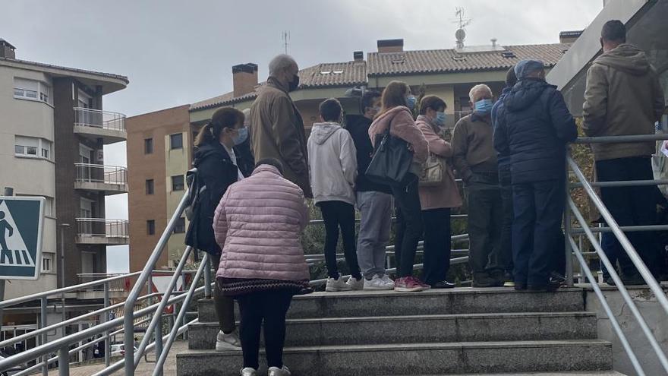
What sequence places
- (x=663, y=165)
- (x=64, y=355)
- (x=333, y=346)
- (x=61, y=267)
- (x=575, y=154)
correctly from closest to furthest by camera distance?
1. (x=64, y=355)
2. (x=333, y=346)
3. (x=663, y=165)
4. (x=575, y=154)
5. (x=61, y=267)

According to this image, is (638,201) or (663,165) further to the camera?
(663,165)

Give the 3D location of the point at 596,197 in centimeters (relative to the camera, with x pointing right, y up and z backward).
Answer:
(180, -7, -612)

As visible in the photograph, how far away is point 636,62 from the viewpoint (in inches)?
273

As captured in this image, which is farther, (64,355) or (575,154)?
(575,154)

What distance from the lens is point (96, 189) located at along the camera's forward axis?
175 ft

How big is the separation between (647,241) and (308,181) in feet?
8.79

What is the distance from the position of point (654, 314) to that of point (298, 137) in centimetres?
305

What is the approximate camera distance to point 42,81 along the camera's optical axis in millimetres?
50000

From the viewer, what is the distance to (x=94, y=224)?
53.6 meters

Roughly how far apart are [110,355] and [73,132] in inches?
1718

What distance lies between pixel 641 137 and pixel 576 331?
151cm

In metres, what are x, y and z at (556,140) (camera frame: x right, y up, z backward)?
(1.67, 0.36, -6.69)

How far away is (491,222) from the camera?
7.64m

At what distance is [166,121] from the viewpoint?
64062 millimetres

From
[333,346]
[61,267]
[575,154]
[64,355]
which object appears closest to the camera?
[64,355]

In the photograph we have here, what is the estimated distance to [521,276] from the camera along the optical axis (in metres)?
6.78

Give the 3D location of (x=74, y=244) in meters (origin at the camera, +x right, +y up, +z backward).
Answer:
(-15.12, -3.28, -51.91)

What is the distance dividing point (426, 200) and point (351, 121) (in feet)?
3.23

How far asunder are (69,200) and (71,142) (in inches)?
132

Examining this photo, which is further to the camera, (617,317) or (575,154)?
(575,154)

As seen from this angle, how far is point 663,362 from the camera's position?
4.80m

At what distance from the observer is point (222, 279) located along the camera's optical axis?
579 cm
